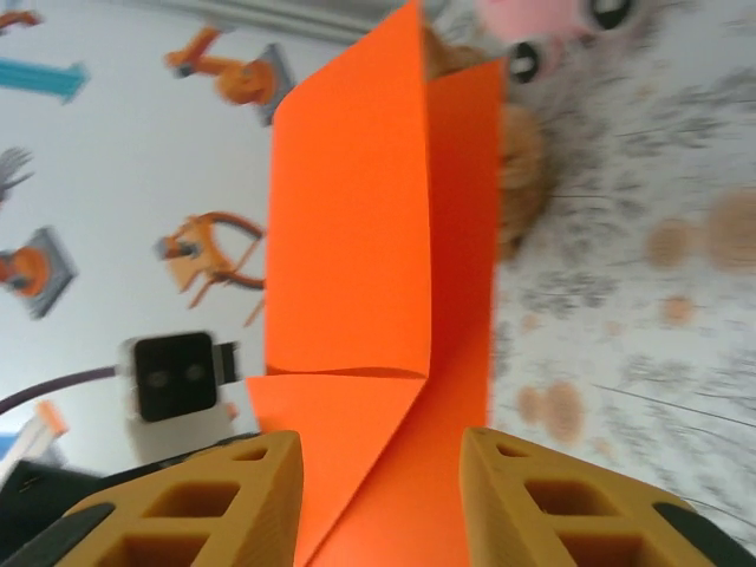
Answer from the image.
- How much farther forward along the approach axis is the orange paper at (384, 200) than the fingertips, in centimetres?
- The along-axis distance from the fingertips to the orange paper at (384, 200) works out to 6.3 centimetres.
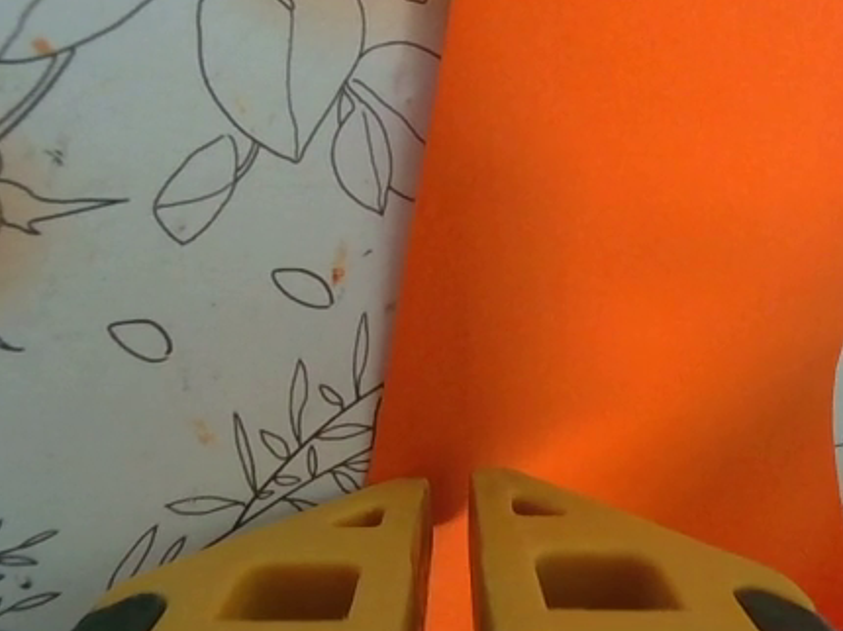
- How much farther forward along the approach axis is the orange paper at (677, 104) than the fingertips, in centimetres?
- The along-axis distance from the fingertips to the orange paper at (677, 104) works out to 2.3 centimetres.
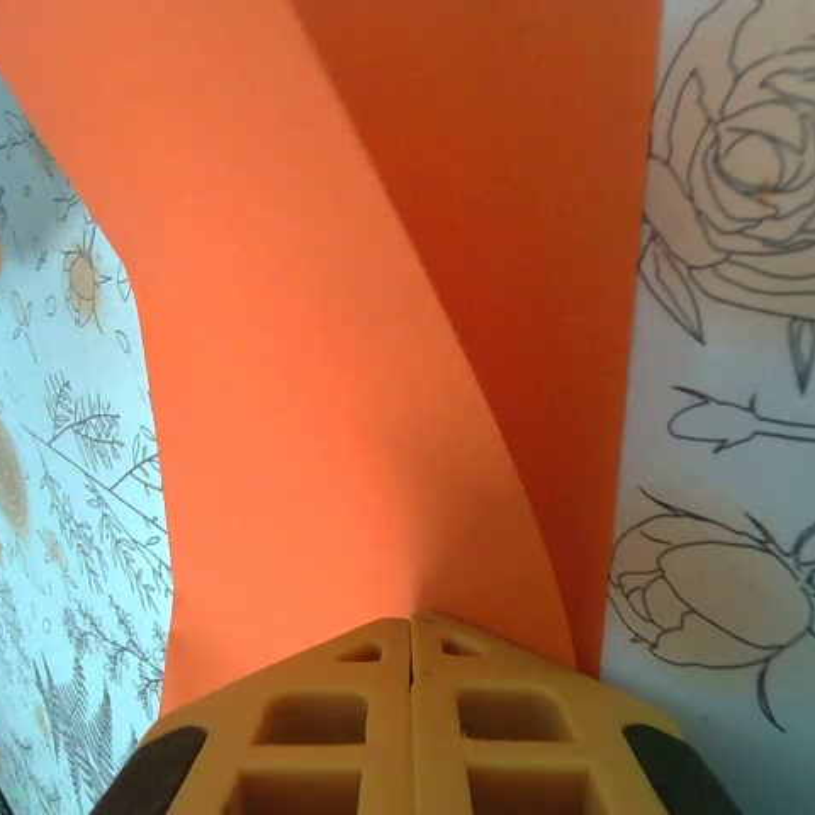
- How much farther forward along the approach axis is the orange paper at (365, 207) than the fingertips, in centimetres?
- The along-axis distance from the fingertips to the orange paper at (365, 207) works out to 1.3 centimetres.
